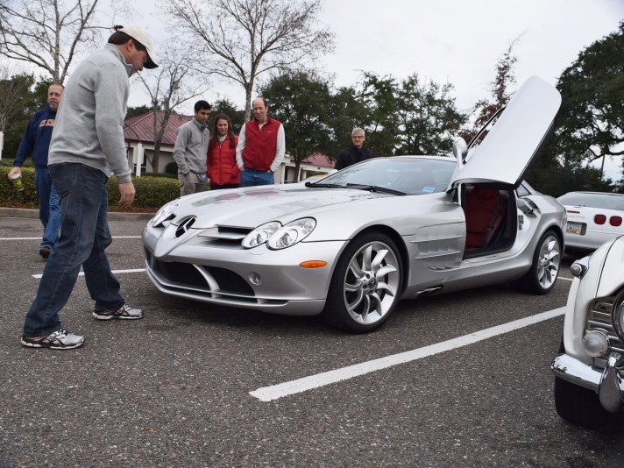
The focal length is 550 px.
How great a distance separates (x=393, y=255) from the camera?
374 cm

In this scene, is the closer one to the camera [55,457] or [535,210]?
[55,457]

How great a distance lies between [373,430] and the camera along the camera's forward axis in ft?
7.62

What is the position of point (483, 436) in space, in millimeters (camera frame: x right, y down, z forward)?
(727, 857, 2358)

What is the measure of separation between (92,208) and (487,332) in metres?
2.76

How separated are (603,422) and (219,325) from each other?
7.22ft

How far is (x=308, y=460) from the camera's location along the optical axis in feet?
6.70

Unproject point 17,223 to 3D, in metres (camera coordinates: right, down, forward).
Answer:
(-4.33, -0.15, 8.11)

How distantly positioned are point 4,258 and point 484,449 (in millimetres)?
4726

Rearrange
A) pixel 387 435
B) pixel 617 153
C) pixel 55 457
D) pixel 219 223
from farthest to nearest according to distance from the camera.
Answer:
1. pixel 617 153
2. pixel 219 223
3. pixel 387 435
4. pixel 55 457

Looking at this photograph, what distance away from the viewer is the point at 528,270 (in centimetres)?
523

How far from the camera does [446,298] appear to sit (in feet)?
16.3

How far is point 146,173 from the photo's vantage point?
4059 centimetres

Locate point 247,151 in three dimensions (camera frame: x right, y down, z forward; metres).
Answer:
(-0.79, -1.01, 6.75)

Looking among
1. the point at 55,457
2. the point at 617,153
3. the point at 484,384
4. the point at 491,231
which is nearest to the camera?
the point at 55,457

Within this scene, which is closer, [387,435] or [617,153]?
[387,435]

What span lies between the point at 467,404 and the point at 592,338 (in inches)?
30.5

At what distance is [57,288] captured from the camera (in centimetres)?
296

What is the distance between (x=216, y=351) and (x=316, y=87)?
93.6ft

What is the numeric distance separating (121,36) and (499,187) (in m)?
3.06

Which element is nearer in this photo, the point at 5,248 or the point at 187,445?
the point at 187,445

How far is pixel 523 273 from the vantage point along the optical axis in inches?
202

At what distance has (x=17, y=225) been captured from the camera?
7.88m
